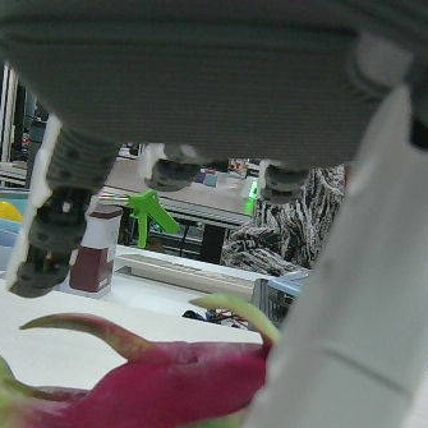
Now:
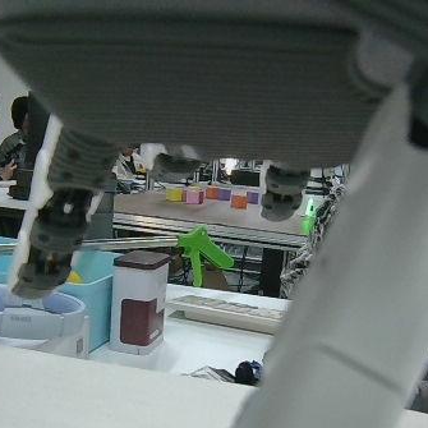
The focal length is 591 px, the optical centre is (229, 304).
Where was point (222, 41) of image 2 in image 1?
on the gripper
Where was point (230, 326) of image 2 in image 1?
[175, 284]
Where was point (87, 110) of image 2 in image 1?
on the gripper
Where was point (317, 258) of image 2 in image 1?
on the gripper
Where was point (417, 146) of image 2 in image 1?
on the gripper
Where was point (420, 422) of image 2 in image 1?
hidden
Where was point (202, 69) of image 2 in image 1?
on the gripper
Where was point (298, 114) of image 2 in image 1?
on the gripper
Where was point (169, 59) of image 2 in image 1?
on the gripper
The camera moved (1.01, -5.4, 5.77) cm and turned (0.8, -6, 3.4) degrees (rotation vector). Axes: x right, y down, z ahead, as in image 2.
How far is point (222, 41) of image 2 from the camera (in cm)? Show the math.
Match in image 1: it moves with the camera, so can't triangulate
Depth ≈ 8.1 cm
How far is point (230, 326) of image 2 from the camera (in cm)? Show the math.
Match in image 1: (175, 284)
Lens distortion: small
Without the rotation = (175, 284) rotated by (-0.8, 6, -3.4) degrees = (236, 294)
Parallax in y = 294 − 326 = -32 px
Pixels from centre = 294 − 304 = -10 px
Depth = (focal length × move down − pixels from centre × move ahead) / parallax = (591 × (-5.4) − (-10) × 5.77) / (-32) = (-3191.4 − (-57.7)) / (-32) = -3133.7 / (-32) = 97.9 cm
